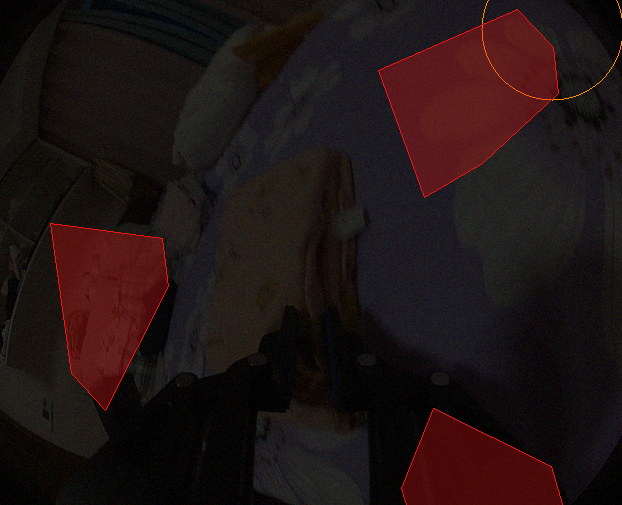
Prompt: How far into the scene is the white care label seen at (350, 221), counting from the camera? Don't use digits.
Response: sixteen centimetres

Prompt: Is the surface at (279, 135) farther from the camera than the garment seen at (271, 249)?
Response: yep

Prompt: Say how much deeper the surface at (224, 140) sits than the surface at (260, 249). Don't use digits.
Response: forty-five centimetres

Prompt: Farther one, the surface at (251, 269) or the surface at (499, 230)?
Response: the surface at (251, 269)

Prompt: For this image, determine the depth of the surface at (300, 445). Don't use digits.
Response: twelve centimetres

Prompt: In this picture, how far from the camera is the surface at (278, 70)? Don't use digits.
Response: forty-seven centimetres

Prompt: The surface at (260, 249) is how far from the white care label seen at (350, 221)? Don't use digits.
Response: seven centimetres

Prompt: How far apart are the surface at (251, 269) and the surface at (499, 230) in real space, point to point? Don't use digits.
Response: sixteen centimetres

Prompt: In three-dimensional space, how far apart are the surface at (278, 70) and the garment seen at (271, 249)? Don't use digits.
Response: fifty-six centimetres

